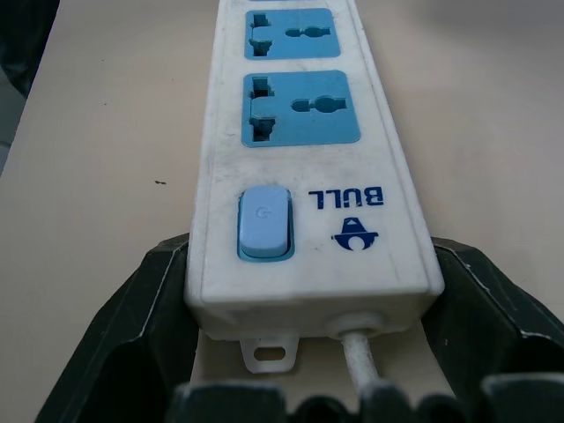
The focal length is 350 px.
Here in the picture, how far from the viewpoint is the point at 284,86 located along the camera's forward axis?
104 millimetres

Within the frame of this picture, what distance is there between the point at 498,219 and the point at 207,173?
0.10 meters

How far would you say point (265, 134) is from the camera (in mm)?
97

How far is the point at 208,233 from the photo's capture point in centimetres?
7.7

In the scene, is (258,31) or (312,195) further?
(258,31)

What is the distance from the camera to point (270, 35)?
0.12m

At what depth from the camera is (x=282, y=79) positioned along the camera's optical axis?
0.347ft

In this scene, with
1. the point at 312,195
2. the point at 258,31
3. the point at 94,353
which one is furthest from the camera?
the point at 258,31

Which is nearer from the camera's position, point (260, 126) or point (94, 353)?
point (94, 353)

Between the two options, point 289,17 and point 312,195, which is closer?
point 312,195

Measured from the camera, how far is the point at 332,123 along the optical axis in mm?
95

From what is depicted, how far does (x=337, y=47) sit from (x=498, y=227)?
0.08m

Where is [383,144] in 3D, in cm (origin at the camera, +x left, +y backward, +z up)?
(-2.8, -9.0, 1.7)

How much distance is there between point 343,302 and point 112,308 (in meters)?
0.04

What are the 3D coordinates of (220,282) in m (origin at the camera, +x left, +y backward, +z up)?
(0.011, -0.071, -0.015)

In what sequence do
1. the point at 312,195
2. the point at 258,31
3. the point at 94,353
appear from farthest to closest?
the point at 258,31 → the point at 312,195 → the point at 94,353

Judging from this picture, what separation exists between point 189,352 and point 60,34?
0.18 meters

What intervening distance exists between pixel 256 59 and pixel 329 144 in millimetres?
44

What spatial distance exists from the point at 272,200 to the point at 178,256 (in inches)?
0.94

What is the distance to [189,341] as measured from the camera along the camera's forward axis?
0.07m

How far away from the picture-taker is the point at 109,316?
0.201ft

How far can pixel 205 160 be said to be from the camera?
8.9cm

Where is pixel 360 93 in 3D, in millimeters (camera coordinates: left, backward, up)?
(-25, -103, 35)
